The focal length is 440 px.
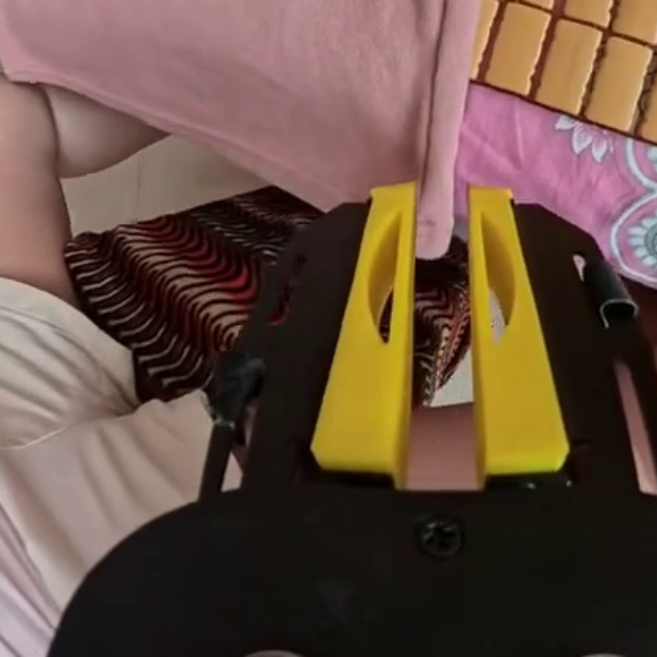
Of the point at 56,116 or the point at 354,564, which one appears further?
the point at 56,116

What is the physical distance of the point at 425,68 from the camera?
0.532 ft

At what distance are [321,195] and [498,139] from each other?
10.2cm

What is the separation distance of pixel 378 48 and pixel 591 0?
0.324 feet

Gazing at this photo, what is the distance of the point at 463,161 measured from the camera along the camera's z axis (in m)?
0.187

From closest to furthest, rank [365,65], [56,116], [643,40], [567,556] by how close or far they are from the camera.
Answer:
[567,556] < [643,40] < [365,65] < [56,116]

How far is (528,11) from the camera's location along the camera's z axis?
137 mm

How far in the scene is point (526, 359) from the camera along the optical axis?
71 millimetres

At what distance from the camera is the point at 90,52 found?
0.914ft

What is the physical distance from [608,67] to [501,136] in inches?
2.26

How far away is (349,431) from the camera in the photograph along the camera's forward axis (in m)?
0.071

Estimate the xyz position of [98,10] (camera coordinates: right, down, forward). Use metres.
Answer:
(-0.183, -0.206, 0.249)

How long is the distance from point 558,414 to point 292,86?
0.201 meters

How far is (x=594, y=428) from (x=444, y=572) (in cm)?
3.2

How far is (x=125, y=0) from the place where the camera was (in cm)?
23.1

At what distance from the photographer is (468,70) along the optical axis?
0.156 m

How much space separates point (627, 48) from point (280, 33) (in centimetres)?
16.8

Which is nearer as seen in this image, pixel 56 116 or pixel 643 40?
pixel 643 40

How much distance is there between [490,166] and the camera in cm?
18.3

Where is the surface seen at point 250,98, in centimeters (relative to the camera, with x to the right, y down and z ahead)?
(-4.8, -12.1, 22.2)

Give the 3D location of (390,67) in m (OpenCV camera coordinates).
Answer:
(0.024, -0.114, 0.170)

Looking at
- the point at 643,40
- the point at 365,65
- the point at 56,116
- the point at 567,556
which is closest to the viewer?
the point at 567,556

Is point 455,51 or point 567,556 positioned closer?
point 567,556
